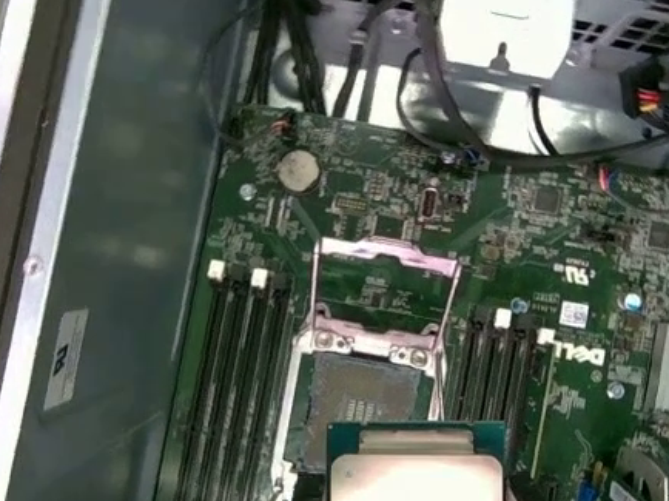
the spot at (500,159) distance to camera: 285 millimetres.
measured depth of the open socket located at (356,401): 296 millimetres.
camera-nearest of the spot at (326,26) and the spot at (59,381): The spot at (59,381).
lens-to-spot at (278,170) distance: 301 millimetres.
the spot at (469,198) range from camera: 297 millimetres.
